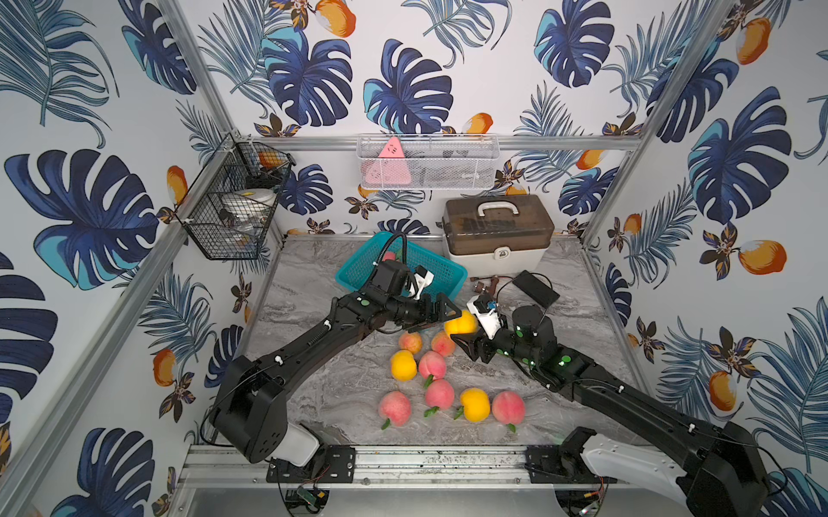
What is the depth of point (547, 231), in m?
1.00
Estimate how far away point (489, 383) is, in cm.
88.9
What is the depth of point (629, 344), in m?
1.02
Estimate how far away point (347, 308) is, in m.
0.59
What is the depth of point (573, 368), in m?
0.57
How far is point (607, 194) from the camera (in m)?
1.09
